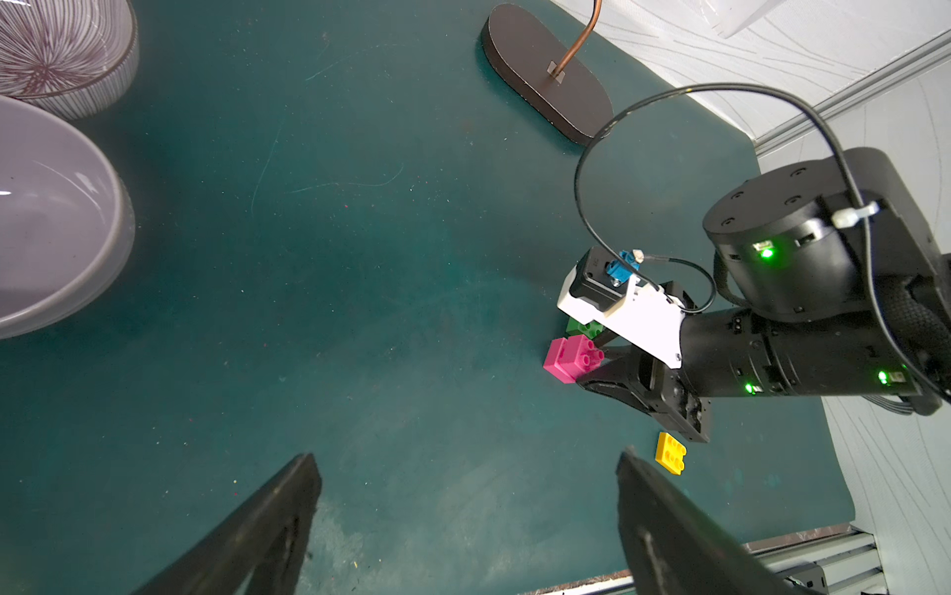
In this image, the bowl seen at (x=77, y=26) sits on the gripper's left.
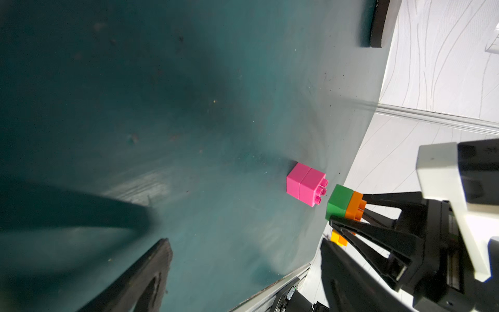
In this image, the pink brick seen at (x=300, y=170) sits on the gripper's right.
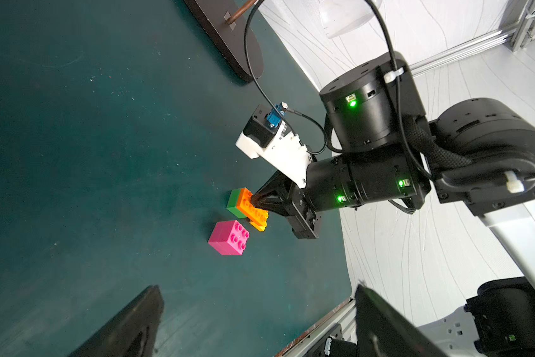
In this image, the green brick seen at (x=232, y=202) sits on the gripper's left.
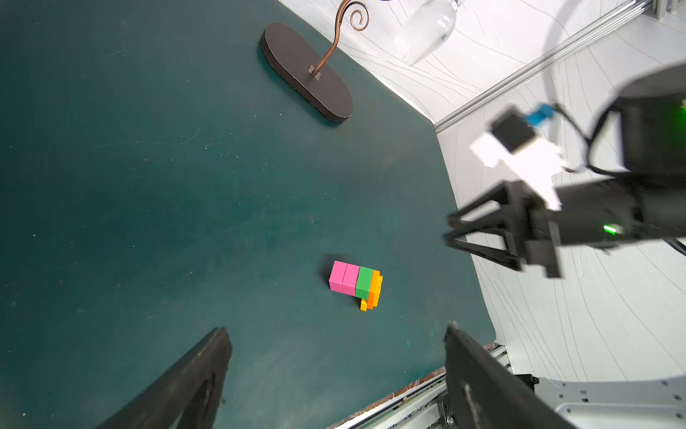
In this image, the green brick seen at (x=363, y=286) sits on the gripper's right.
